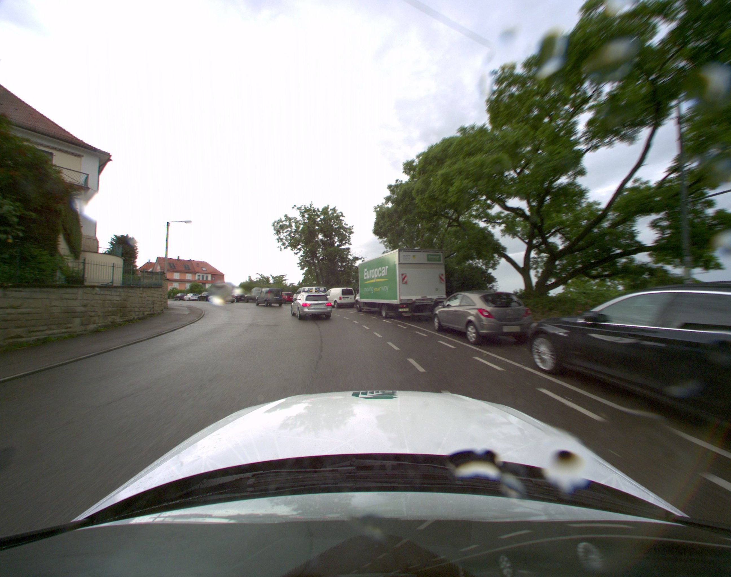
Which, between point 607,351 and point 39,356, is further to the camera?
point 39,356

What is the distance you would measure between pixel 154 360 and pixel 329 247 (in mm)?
27622

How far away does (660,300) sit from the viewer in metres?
3.22

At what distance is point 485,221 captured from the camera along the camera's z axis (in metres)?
17.2

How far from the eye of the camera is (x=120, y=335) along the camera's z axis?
1021 cm

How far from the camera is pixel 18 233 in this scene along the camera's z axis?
24.2 feet

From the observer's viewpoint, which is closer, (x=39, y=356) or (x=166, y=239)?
(x=39, y=356)

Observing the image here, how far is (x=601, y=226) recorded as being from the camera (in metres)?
11.7

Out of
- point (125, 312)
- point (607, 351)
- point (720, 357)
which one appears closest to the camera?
point (720, 357)

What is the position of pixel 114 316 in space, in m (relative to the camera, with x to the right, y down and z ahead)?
(-11.24, 1.28, 12.00)

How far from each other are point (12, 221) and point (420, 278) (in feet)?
43.4

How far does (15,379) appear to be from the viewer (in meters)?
5.52

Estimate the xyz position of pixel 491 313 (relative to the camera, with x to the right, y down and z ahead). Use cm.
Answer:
(321, 71, 725)

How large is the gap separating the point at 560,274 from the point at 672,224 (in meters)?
4.70

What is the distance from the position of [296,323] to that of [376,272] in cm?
511

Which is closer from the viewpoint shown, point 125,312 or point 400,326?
point 400,326

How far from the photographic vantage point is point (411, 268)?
12909mm

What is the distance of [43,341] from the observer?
27.9ft

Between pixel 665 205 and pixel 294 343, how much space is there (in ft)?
46.1

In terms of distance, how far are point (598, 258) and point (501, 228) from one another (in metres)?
6.26

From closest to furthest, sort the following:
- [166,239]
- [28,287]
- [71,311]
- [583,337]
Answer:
[583,337] < [28,287] < [71,311] < [166,239]

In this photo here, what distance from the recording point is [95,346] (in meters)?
8.25

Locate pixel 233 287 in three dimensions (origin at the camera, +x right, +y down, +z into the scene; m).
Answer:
(-24.85, 0.16, 49.48)
